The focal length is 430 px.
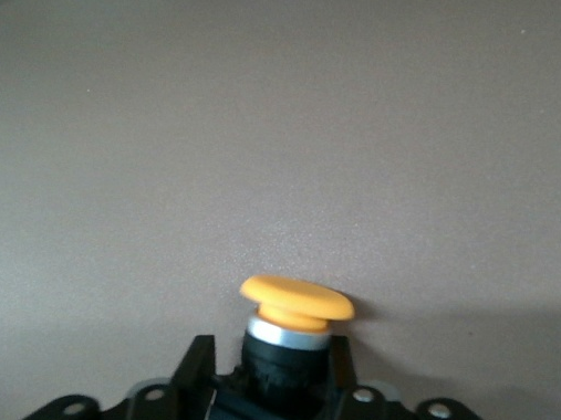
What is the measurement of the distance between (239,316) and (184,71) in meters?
0.12

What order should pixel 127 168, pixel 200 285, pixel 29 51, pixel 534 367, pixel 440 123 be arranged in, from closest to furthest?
pixel 534 367 < pixel 440 123 < pixel 200 285 < pixel 127 168 < pixel 29 51

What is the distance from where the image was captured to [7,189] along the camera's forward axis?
237mm

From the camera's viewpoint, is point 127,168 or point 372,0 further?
point 127,168

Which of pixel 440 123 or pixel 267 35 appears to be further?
pixel 267 35

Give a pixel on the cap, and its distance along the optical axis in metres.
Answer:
[297,304], 0.141 metres

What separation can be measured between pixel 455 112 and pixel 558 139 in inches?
1.47

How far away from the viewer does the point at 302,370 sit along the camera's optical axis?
0.14 m

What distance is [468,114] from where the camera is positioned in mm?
160

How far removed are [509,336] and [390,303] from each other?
0.137ft

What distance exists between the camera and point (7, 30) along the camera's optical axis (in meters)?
0.26

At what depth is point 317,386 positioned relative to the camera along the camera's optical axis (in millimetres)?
146

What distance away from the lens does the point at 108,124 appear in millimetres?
222

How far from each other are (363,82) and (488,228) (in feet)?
0.25

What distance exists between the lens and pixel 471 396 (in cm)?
14.4

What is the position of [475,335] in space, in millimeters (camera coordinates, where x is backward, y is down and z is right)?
(-147, 44, 68)

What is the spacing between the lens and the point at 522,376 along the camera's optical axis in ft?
0.46

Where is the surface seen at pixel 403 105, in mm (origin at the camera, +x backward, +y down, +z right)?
(-170, -42, 50)
